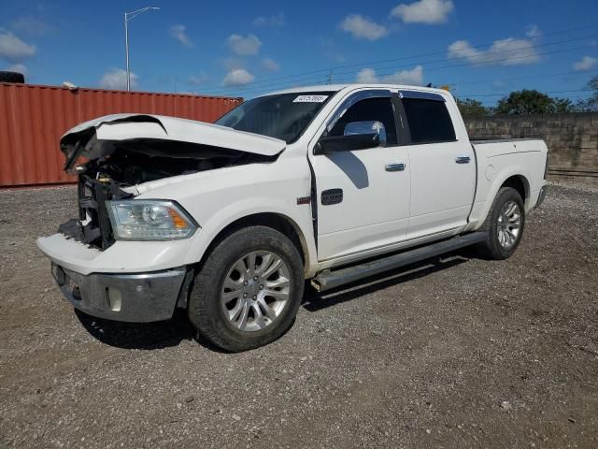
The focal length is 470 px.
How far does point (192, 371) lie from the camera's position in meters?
3.09

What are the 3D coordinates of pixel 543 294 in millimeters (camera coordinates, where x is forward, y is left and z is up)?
(4574, -2393, -682)

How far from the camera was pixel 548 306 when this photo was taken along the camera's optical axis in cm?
427

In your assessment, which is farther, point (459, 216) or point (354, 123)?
point (459, 216)

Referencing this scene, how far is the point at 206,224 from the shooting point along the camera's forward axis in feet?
9.82

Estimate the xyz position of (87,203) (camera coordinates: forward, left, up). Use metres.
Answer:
(3.46, 1.57, 0.16)

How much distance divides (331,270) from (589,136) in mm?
12427

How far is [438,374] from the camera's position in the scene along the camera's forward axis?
3098 mm

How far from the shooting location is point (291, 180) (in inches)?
135

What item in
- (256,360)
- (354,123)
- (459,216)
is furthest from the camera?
(459,216)

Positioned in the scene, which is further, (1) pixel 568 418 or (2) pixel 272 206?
(2) pixel 272 206

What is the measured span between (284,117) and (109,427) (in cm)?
267

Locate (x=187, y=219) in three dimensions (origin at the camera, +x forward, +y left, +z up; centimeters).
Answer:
(292, 70, 3)

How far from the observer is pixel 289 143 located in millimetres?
3557

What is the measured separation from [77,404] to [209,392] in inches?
30.0

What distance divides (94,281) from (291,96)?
93.1 inches

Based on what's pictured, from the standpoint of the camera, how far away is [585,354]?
3.39 meters

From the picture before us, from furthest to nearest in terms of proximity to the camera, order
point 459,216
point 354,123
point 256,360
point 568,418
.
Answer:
point 459,216, point 354,123, point 256,360, point 568,418

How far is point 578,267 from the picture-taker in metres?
5.46

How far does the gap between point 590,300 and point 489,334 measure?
144 cm

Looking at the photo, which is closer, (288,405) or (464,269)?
(288,405)

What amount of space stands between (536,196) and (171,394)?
510cm

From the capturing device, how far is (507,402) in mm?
2789
